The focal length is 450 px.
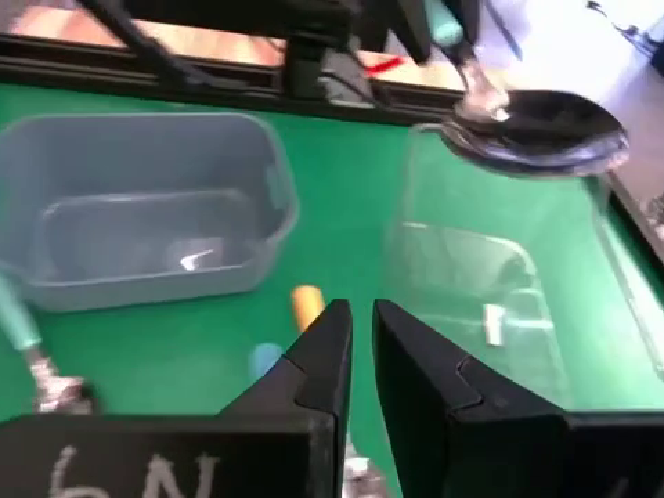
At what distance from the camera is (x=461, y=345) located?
0.37m

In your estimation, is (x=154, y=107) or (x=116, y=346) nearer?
(x=116, y=346)

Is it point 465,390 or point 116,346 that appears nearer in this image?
point 465,390

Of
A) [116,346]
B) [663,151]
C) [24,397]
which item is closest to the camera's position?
[24,397]

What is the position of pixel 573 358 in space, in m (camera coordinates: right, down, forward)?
(0.203, 0.092, 0.378)

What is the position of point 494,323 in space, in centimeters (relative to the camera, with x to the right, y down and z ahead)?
(13.9, 6.3, 38.7)

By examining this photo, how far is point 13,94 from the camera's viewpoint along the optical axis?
0.47m

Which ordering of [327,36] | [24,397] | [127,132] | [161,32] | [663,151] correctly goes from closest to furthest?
[24,397]
[127,132]
[327,36]
[161,32]
[663,151]

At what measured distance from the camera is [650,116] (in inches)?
102.69

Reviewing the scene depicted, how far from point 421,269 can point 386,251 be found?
3.5 cm

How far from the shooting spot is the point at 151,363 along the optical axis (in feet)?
1.02

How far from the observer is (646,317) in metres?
0.42

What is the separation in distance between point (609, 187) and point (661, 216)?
1.77 m

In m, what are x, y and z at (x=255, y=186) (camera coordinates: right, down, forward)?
(-0.070, -0.057, 0.409)

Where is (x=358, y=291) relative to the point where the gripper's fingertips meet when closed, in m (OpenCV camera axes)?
(0.013, 0.017, 0.273)

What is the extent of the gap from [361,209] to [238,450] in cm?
41.9

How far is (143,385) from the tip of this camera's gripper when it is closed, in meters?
0.24

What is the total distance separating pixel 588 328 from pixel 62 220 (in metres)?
0.46

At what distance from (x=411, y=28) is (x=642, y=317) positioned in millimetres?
405

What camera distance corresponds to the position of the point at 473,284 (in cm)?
41.0

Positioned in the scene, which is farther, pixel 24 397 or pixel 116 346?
pixel 116 346

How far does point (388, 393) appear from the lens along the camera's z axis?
0.09m

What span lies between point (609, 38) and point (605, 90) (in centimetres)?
95.9

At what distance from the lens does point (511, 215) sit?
0.48m

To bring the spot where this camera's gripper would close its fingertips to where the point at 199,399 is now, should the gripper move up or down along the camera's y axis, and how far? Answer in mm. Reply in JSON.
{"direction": "down", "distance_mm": 82}

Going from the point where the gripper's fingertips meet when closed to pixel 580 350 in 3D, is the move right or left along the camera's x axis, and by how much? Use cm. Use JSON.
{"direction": "right", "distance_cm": 20.2}

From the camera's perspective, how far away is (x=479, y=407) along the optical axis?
0.06m
